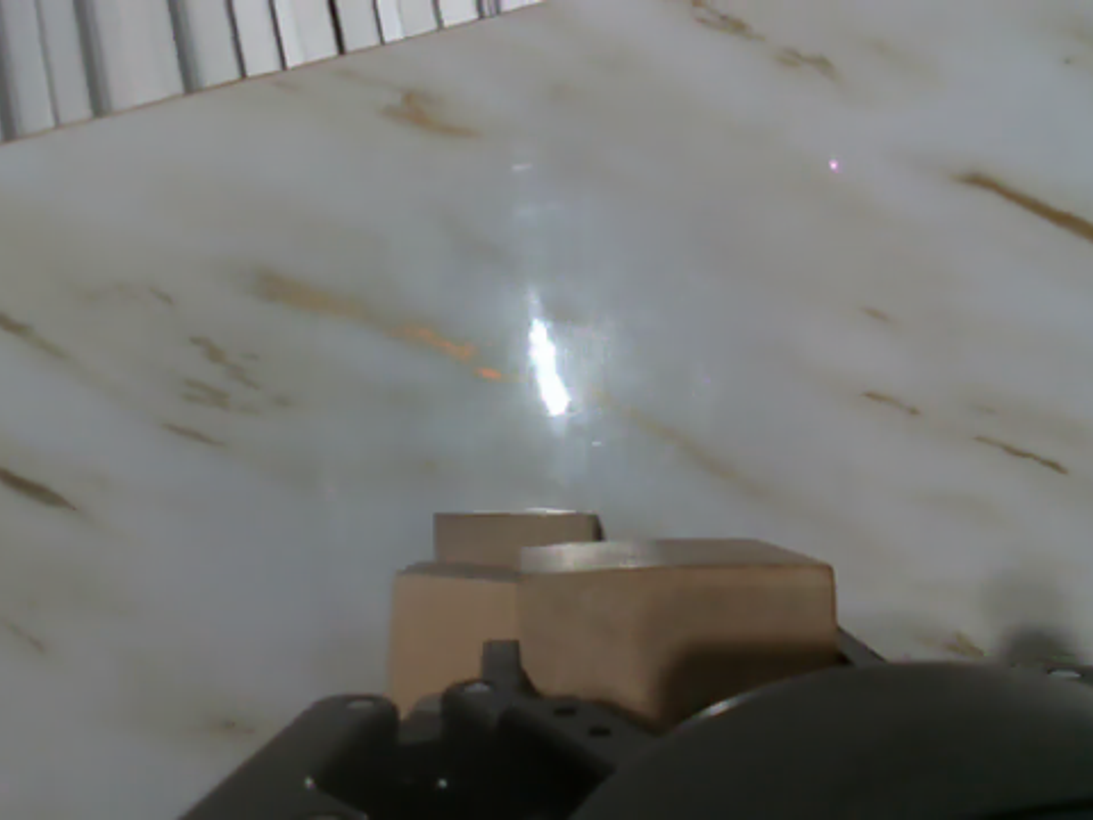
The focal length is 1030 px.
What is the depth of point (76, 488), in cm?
45.8
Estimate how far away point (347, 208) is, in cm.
45.2
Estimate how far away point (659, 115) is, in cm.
43.8
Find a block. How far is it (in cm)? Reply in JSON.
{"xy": [481, 538], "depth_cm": 37.4}
